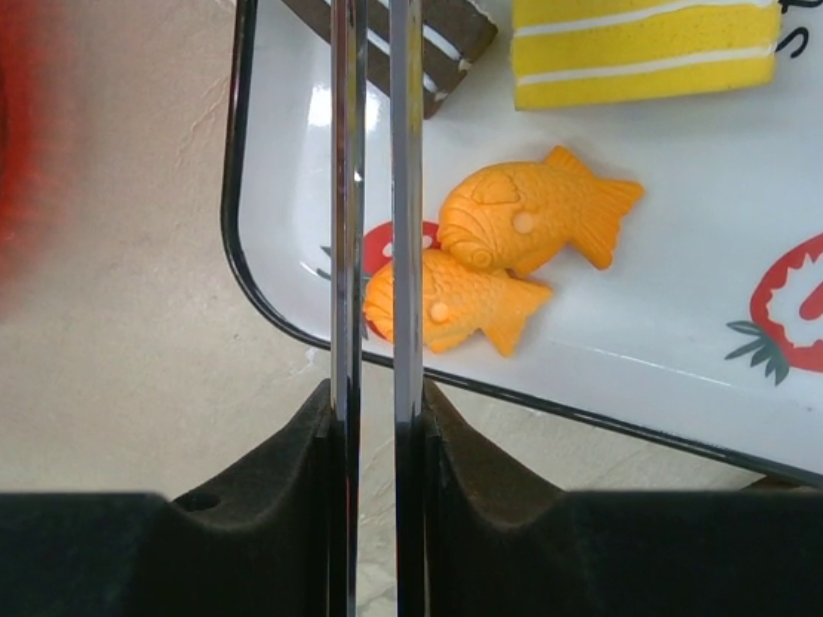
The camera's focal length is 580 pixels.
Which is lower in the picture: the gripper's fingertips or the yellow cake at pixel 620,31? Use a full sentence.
In the picture, the gripper's fingertips appear lower than the yellow cake at pixel 620,31.
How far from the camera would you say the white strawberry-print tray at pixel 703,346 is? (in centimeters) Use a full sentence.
The white strawberry-print tray is at a depth of 19.5 cm.
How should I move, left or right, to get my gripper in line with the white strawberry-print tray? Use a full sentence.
Horizontally, the white strawberry-print tray is offset from the gripper to the right.
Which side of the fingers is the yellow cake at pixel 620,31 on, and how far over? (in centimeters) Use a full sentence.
Compared with the fingertips, the yellow cake at pixel 620,31 sits off to the side by 6.3 cm to the right.
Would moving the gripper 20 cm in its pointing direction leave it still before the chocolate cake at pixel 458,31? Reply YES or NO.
NO
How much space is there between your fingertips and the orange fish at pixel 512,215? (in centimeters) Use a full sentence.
From the end effector fingertips to the orange fish at pixel 512,215 it is 7.0 cm.
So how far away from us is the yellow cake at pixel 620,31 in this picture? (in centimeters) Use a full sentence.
The yellow cake at pixel 620,31 has a depth from the camera of 15.0 cm.
